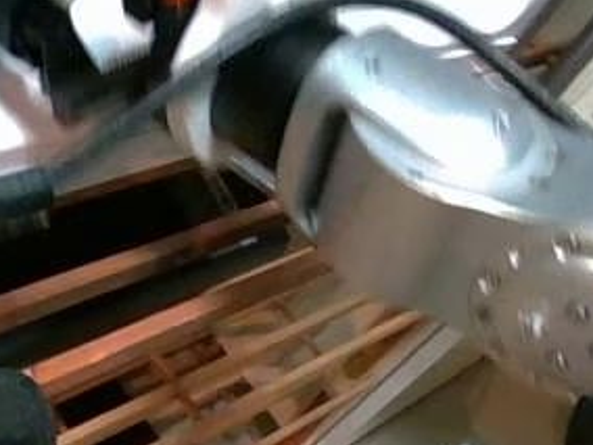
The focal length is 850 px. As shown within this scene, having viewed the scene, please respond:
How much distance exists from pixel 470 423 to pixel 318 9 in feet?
3.12

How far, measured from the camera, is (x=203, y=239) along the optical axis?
32.8cm

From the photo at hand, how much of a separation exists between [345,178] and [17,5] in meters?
0.12

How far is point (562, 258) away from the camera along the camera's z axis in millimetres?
189

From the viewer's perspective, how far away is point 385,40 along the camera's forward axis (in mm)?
218

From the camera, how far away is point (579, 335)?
0.20 m

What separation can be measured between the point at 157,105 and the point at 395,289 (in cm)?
8.2

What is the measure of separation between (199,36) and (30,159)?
0.244 feet

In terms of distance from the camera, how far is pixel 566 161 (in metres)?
0.20

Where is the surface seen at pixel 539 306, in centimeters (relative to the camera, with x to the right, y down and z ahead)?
(5.5, 1.9, 19.7)

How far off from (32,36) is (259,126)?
0.260 feet

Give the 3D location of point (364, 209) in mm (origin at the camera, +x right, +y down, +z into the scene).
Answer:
(16, -3, 212)

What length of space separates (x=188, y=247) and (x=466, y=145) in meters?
0.15

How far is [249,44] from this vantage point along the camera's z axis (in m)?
0.22

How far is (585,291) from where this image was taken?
19.0 cm

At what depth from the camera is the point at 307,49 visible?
8.64 inches

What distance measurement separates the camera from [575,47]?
459 millimetres

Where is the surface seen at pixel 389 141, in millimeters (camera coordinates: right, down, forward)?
(21, -18, 204)
